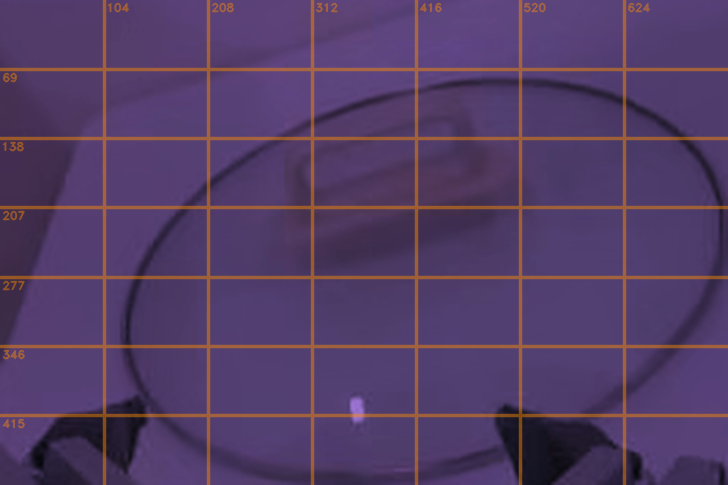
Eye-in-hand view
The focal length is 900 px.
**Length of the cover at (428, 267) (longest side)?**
269 millimeters.

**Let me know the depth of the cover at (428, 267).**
404 millimeters.

